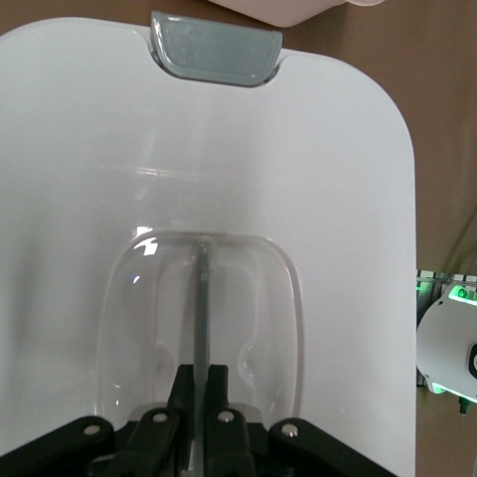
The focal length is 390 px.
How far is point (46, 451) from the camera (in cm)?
9.9
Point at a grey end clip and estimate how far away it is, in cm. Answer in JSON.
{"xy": [216, 51], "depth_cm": 18.7}
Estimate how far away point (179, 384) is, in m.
0.142
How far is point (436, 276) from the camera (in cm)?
63.1
